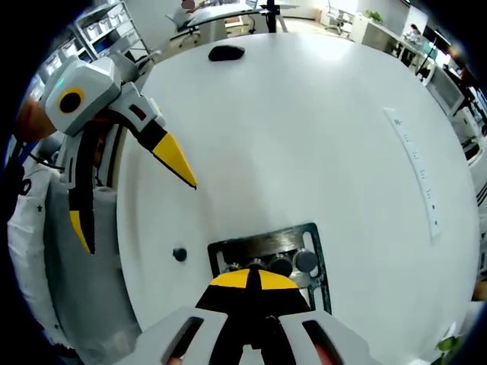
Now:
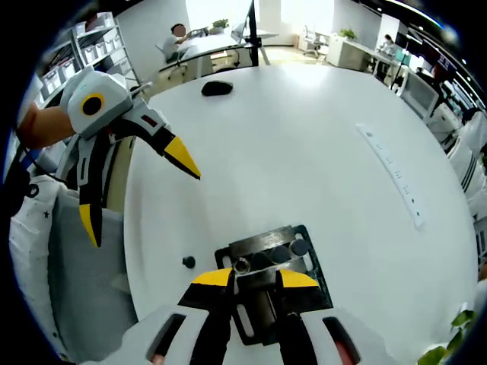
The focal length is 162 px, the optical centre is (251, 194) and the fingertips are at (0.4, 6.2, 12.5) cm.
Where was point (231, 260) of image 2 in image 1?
[226, 257]
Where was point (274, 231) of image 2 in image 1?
[277, 233]
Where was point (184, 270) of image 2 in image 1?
[177, 263]
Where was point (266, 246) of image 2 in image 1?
[266, 251]
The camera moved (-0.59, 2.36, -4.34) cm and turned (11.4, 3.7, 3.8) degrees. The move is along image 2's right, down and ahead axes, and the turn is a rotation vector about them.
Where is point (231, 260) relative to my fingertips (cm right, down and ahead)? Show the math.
Same point in image 1: (226, 257)
Lens distortion: small
With the camera's turn undone = (226, 257) rotated by (-11.4, -3.7, -3.8) degrees = (218, 301)
Disparity in y = 301 − 260 = 41 px
Pixels from centre = 301 − 194 = 107 px
Depth = (focal length × move down − pixels from centre × move ahead) ÷ disparity = (162 × 2.36 − 107 × (-4.34)) ÷ 41 = (382.32 − (-464.38)) ÷ 41 = 846.7 ÷ 41 = 20.7 cm
Right of the camera ≈ -2.6 cm
Down from the camera ≈ 9.0 cm
Offset = (right, down, depth) − fingertips = (-2.6, 9.0, 20.7) − (0.4, 6.2, 12.5) = (-3.0, 2.8, 8.2) cm
Would the fingertips close on that exact spot? no
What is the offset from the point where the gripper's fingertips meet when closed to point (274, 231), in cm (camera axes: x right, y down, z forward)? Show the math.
Same point in image 1: (277, 233)
Lens distortion: small
With the camera's turn undone = (277, 233) rotated by (-11.4, -3.7, -3.8) degrees = (272, 267)
Disparity in y = 267 − 231 = 36 px
Pixels from centre = 267 − 194 = 73 px
Depth = (focal length × move down − pixels from centre × move ahead) ÷ disparity = (162 × 2.36 − 73 × (-4.34)) ÷ 36 = (382.32 − (-316.82)) ÷ 36 = 699.14 ÷ 36 = 19.4 cm
Right of the camera ≈ 2.9 cm
Down from the camera ≈ 4.6 cm
Offset = (right, down, depth) − fingertips = (2.9, 4.6, 19.4) − (0.4, 6.2, 12.5) = (2.5, -1.6, 6.9) cm
Would the fingertips close on that exact spot? no
